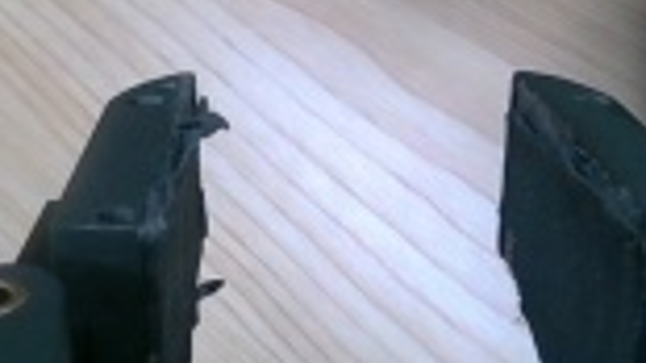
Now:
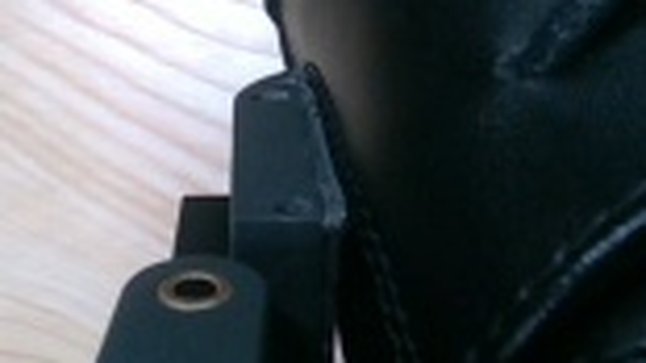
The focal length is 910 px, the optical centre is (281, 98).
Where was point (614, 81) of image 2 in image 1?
out of view
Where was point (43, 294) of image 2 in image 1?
out of view
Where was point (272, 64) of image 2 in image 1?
hidden
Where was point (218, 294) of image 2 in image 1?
on the gripper
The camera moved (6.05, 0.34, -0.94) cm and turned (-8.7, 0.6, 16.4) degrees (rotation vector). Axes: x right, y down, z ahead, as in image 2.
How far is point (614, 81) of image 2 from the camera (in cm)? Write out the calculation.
Match in image 1: out of view, so can't triangulate
Depth ≈ 6.9 cm
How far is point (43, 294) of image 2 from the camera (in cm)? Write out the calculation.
Match in image 1: out of view, so can't triangulate
Depth ≈ 19.9 cm
